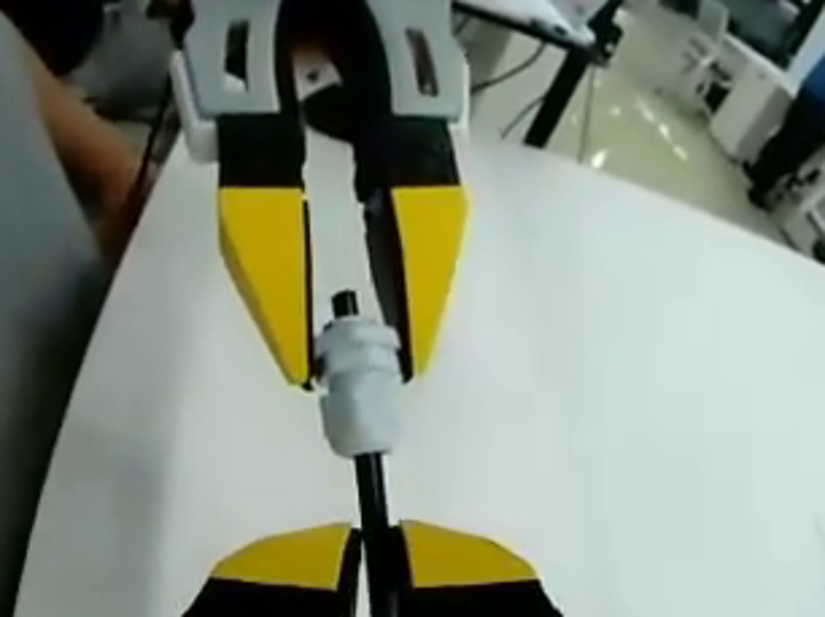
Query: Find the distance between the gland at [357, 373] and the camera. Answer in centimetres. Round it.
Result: approximately 13 centimetres
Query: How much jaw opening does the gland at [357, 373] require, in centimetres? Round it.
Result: approximately 2 centimetres
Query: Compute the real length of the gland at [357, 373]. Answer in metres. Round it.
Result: approximately 0.03 metres
